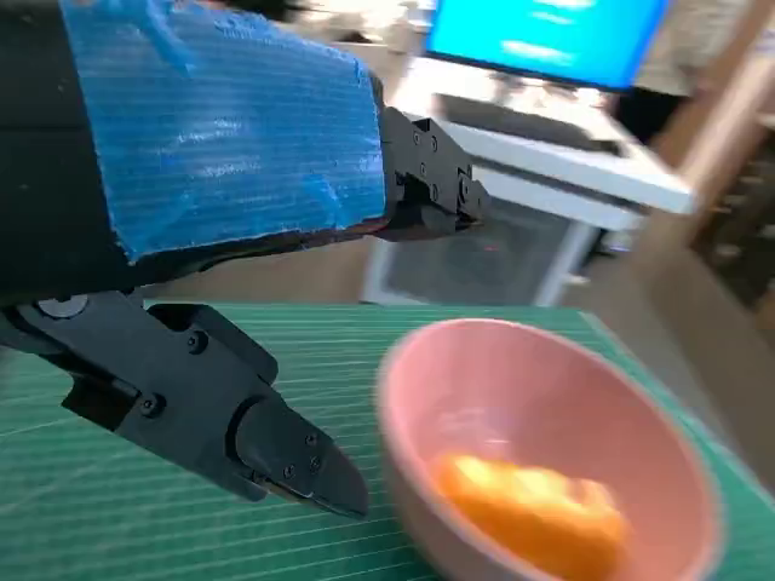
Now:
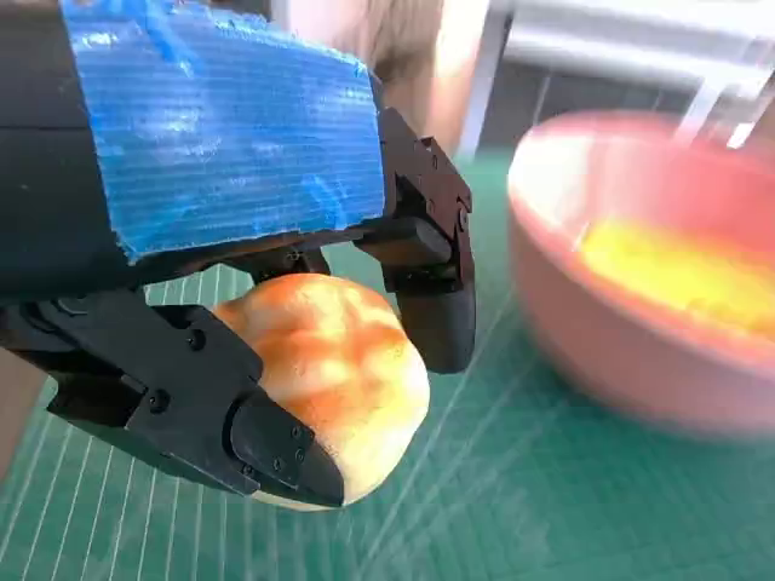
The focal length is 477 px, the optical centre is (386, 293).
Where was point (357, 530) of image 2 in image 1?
out of view
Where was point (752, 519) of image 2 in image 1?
out of view
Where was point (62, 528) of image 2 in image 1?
out of view
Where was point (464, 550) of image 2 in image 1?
out of view
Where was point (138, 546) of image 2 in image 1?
out of view
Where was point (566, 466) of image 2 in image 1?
out of view
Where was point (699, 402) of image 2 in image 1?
out of view
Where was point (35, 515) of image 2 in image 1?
out of view
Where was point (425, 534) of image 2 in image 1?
out of view
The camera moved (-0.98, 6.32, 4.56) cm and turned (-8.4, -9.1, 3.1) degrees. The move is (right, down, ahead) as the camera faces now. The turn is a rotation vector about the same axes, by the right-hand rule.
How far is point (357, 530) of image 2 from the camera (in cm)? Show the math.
In image 1: out of view, so can't triangulate
Depth by eye ~ 19.0 cm
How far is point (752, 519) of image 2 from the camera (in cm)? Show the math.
In image 1: out of view, so can't triangulate
Depth by eye ~ 20.9 cm
